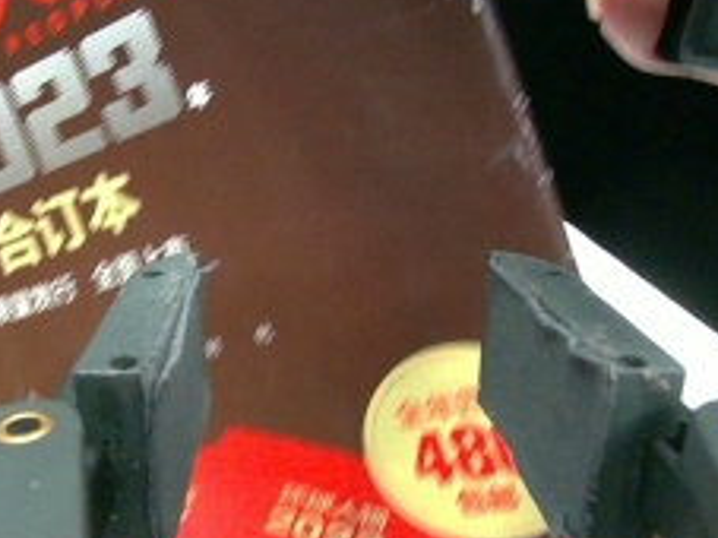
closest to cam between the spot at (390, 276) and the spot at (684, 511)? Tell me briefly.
Closer: the spot at (684, 511)
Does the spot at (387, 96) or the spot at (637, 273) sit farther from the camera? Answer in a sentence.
The farther one is the spot at (637, 273).
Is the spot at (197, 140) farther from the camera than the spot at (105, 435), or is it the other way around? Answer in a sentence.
I think the spot at (197, 140).
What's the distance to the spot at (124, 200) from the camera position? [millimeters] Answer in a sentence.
That's 148 millimeters.
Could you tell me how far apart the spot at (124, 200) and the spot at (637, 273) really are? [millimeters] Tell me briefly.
Straight line: 459 millimeters.
